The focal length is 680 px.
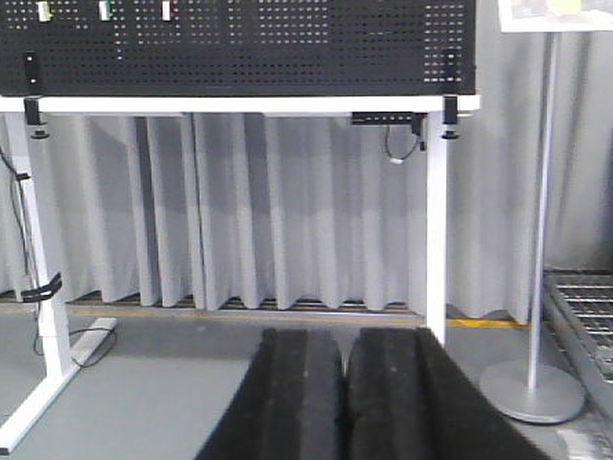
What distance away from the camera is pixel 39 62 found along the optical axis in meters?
1.453

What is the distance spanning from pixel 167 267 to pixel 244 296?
10.86 inches

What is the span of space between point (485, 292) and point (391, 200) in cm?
44.0

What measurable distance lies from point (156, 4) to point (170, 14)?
0.112ft

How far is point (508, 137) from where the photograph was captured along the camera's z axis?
81.15 inches

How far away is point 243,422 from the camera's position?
9.2 cm

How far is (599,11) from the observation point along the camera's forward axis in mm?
1474

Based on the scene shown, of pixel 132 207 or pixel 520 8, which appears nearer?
pixel 520 8

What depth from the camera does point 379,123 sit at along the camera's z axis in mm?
1381

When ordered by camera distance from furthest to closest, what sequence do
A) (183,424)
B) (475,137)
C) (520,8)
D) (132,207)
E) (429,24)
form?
(132,207) > (475,137) > (183,424) > (520,8) > (429,24)

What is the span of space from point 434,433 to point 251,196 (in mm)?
2170

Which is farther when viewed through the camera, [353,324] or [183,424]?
[353,324]

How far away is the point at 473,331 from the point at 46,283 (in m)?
1.299

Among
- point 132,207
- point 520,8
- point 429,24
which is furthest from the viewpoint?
point 132,207

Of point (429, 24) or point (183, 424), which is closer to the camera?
point (429, 24)

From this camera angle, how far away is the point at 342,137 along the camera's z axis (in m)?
2.143

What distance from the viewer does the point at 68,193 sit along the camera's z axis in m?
2.365

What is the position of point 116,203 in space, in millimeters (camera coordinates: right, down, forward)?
(-638, -92, 2342)

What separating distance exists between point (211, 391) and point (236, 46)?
98.7 cm

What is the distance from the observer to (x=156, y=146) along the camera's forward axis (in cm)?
221.0

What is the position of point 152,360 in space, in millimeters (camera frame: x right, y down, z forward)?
(-461, 390, 2109)

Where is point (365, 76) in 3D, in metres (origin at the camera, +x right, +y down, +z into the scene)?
(0.121, -0.316, 1.383)

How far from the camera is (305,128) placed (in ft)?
7.035
